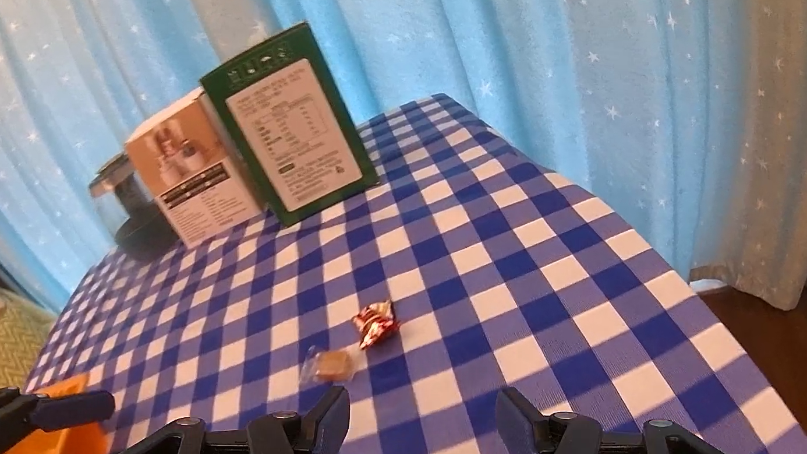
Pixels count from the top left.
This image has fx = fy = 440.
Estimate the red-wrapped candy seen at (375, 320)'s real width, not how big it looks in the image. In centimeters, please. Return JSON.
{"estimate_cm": 2.9}
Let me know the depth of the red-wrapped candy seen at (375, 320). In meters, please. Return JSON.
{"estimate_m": 0.310}
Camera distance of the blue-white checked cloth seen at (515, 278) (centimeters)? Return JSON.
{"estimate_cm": 31.6}
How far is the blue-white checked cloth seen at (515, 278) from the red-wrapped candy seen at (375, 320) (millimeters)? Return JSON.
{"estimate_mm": 106}
